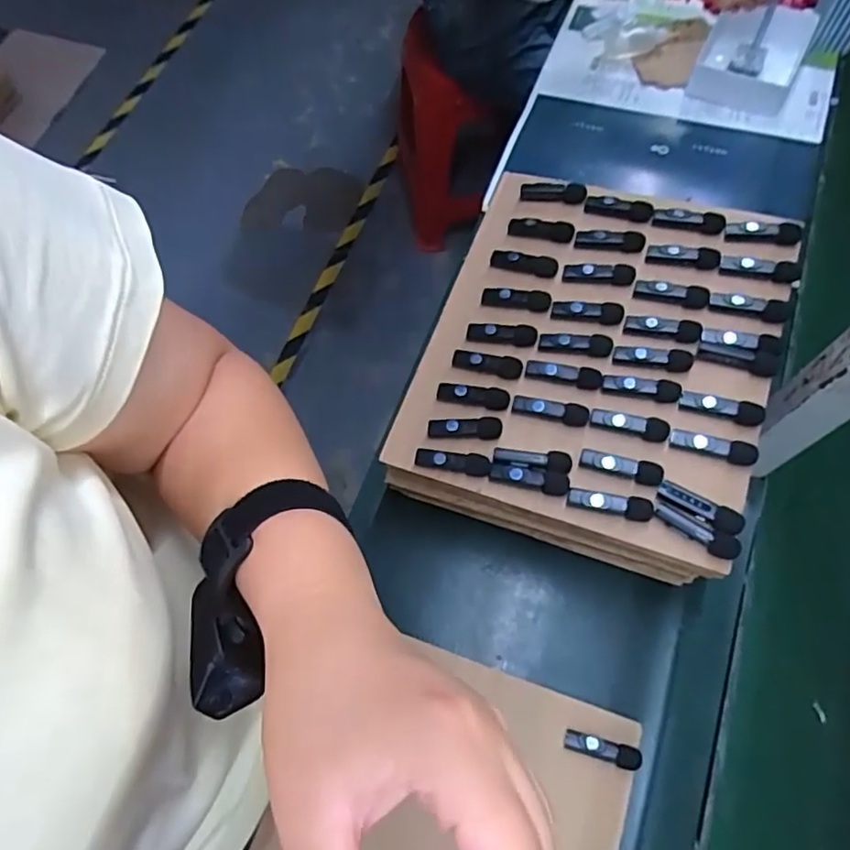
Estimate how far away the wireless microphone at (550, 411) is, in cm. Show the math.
Edges: (513, 401), (588, 419)
Actual span across the line of sight ≈ 6.8 cm
Apparent span = √((588 − 513)² + (419 − 401)²) = 77 px
Focal length ≈ 610 px
Distance from the camera = focal length × actual span / apparent span = 610 × 6.8 / 77 = 53.9 cm
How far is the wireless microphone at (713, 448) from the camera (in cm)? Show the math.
Edges: (668, 439), (758, 456)
Actual span across the line of sight ≈ 7.4 cm
Apparent span = √((758 − 668)² + (456 − 439)²) = 92 px
Distance from the camera = focal length × actual span / apparent span = 610 × 7.4 / 92 = 49.1 cm
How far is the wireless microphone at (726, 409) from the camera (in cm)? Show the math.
Edges: (680, 397), (764, 418)
Actual span across the line of sight ≈ 7.2 cm
Apparent span = √((764 − 680)² + (418 − 397)²) = 87 px
Distance from the camera = focal length × actual span / apparent span = 610 × 7.2 / 87 = 50.5 cm
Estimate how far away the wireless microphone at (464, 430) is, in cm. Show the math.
Edges: (427, 428), (502, 428)
Actual span across the line of sight ≈ 6.7 cm
Apparent span = 502 − 427 = 75 px
Distance from the camera = focal length × actual span / apparent span = 610 × 6.7 / 75 = 54.5 cm
